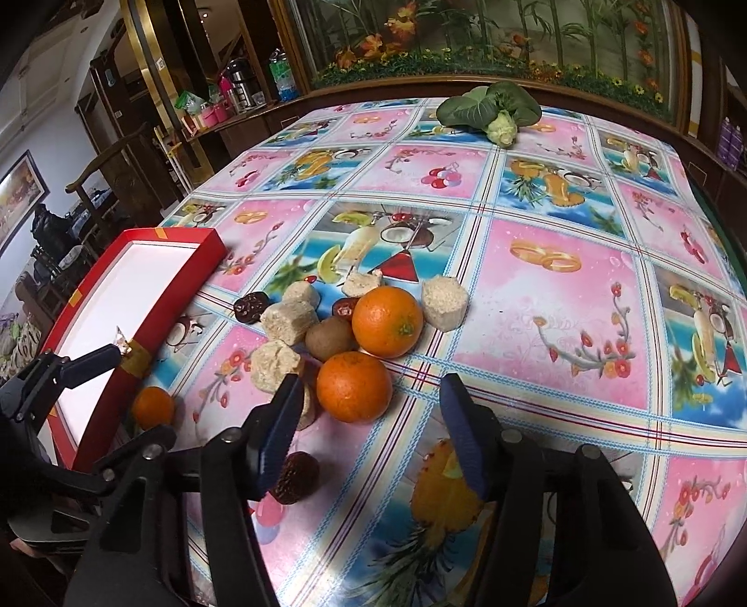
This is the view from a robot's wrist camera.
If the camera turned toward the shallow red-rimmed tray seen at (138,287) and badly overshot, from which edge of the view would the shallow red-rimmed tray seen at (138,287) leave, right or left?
right

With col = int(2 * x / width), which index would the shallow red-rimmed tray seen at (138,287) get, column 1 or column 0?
column 0

